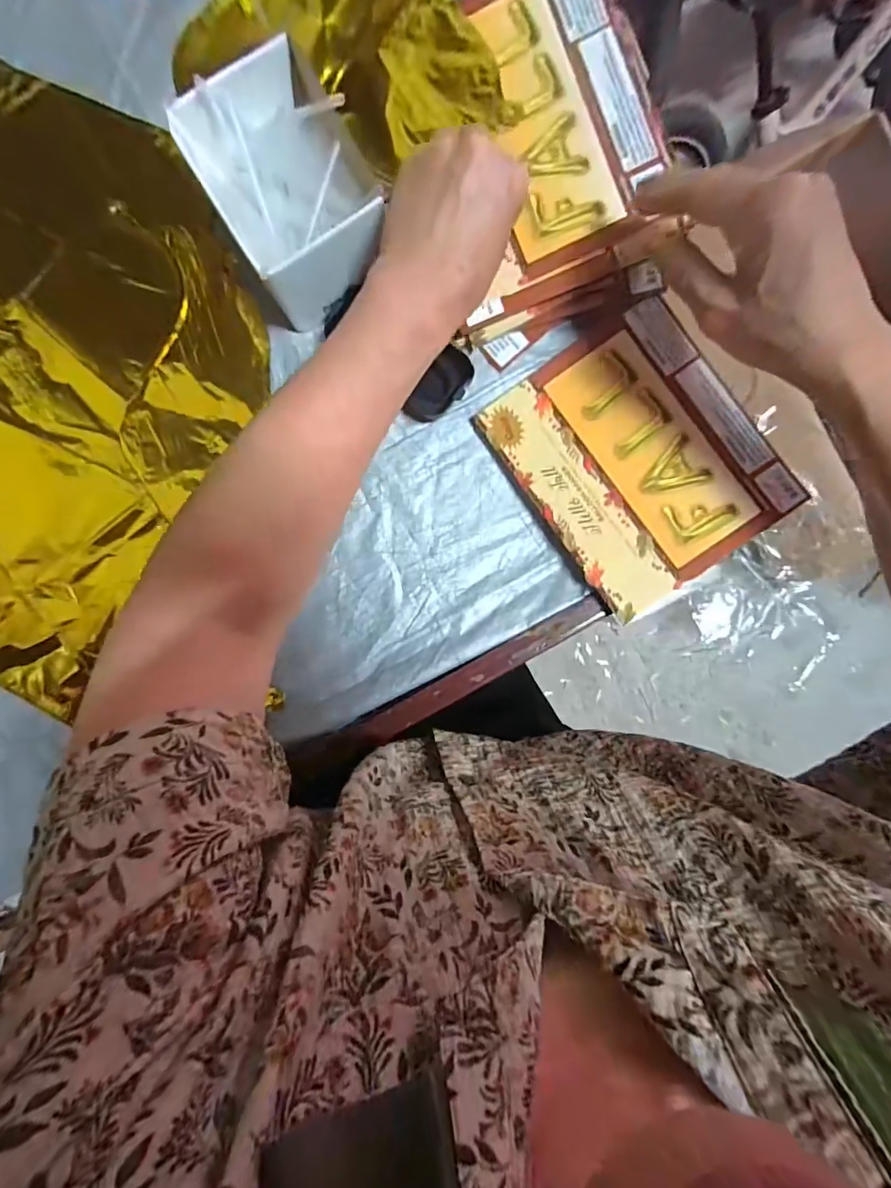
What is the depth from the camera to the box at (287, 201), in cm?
34.7
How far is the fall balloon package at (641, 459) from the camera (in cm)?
37.2
